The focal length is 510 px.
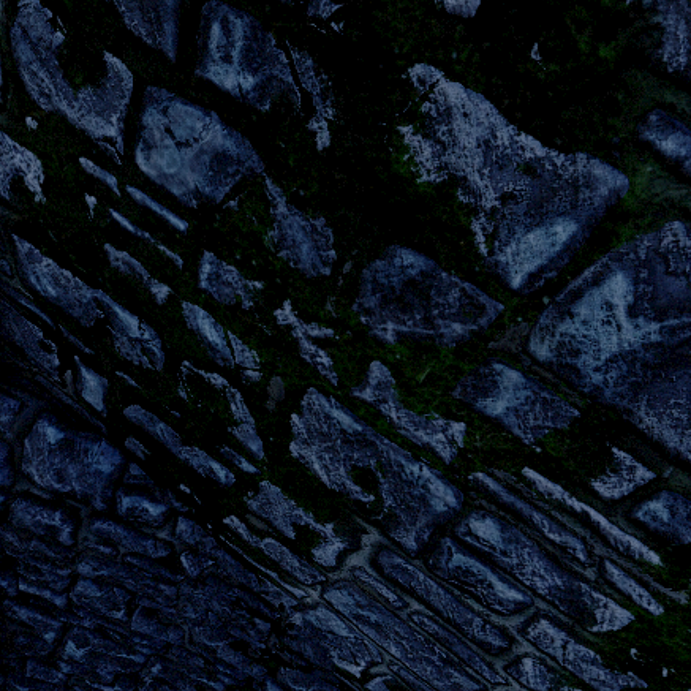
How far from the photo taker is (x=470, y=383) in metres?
2.32

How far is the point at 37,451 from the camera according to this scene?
436 cm

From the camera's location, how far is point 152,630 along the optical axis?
516 centimetres

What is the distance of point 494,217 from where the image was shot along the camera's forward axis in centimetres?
191

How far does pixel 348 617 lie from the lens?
3928 millimetres

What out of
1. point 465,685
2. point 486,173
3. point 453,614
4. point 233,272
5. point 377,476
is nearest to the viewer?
point 486,173

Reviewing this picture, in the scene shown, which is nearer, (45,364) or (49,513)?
(45,364)

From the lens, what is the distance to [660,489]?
2.10 m

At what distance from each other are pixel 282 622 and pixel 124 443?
2124 millimetres

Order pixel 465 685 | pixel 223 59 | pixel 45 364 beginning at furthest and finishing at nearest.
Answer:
pixel 45 364 > pixel 465 685 > pixel 223 59

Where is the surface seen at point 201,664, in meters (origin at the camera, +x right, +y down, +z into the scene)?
(-1.49, 3.34, 5.27)

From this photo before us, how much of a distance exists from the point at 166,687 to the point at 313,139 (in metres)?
6.15

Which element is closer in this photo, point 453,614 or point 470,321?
point 470,321

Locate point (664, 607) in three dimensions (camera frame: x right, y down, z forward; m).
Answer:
(1.59, 1.31, 2.38)

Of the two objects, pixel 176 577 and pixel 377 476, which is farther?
pixel 176 577

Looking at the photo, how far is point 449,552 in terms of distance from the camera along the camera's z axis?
9.73 ft

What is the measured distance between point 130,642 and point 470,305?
17.7 ft

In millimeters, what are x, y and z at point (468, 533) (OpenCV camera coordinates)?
(708, 1074, 2808)

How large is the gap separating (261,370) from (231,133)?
128 centimetres

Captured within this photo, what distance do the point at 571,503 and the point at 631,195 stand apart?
1458 millimetres

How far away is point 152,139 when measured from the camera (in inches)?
101

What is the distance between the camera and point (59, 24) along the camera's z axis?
98.3 inches

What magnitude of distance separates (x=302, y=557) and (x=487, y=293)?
2.68 m
